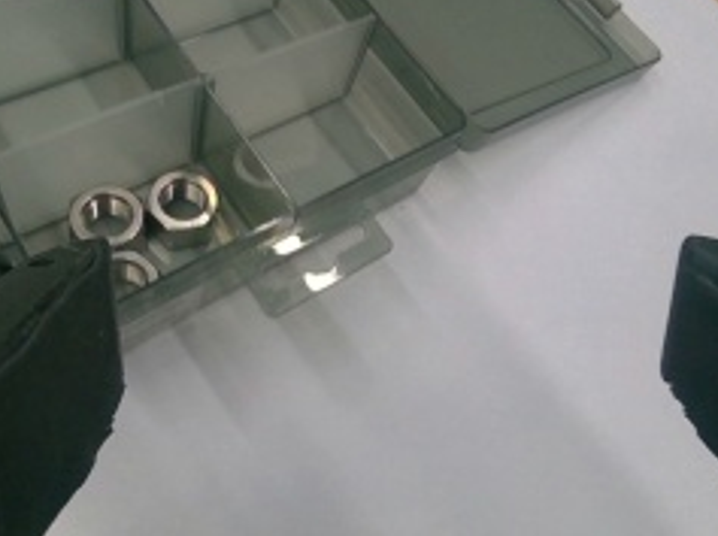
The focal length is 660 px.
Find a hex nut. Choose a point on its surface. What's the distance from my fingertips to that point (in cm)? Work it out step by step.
Where the fingertips would meet: pixel (384, 265), depth ≈ 11.2 cm
Hex nut: pixel (183, 192), depth ≈ 20.9 cm
Ahead = object depth - fingertip depth = 20.9 - 11.2 = 9.7 cm
Right of the fingertips ≈ -5.6 cm
Down from the fingertips ≈ -1.7 cm
Straight-line distance = √(ahead² + right² + down²) = √(9.7² + (-5.6)² + (-1.7)²) = 11.3 cm
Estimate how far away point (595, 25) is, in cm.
29.0
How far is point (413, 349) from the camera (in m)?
0.207
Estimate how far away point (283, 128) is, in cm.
23.4
